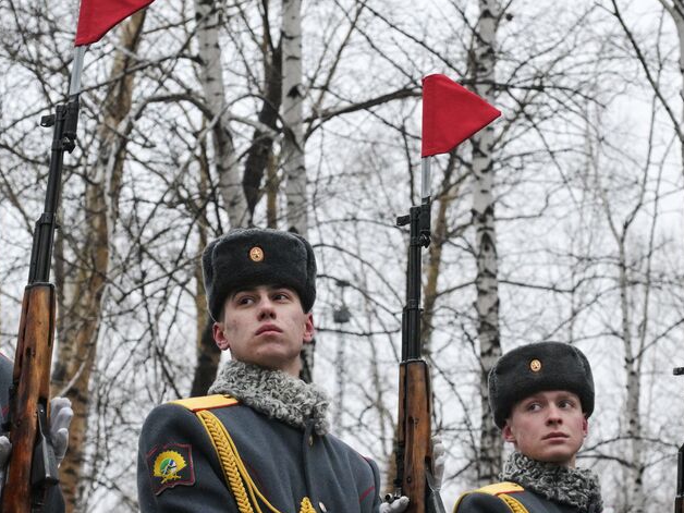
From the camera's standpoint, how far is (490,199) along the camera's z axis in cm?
1098

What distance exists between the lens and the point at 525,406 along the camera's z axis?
5707 mm

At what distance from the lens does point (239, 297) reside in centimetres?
474

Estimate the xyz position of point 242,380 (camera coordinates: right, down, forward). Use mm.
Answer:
(-286, 357, 4573)

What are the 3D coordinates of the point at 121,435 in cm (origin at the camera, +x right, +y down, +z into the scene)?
(-234, 190, 1697)

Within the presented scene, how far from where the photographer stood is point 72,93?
417 cm

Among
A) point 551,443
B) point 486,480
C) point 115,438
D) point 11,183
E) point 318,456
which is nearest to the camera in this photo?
point 318,456

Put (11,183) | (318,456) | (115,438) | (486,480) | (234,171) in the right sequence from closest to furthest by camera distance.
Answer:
(318,456) → (234,171) → (486,480) → (11,183) → (115,438)

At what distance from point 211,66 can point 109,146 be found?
1.65m

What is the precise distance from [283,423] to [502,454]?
21.0ft

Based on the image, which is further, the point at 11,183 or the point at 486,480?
the point at 11,183

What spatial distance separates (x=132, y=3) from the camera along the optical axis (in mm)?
4340

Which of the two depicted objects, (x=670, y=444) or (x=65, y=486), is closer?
(x=65, y=486)

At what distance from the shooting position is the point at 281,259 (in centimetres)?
476

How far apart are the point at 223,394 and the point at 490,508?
47.3 inches

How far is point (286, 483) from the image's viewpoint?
4415mm

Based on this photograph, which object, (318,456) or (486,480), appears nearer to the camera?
(318,456)

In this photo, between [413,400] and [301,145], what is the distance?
16.1 feet

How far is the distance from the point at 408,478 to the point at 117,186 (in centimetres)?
694

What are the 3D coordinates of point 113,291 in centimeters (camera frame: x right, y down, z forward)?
(-181, 28, 1269)

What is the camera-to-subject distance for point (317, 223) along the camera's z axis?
1254 cm

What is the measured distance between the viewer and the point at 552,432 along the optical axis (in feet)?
18.4

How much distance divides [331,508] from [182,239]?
853 centimetres
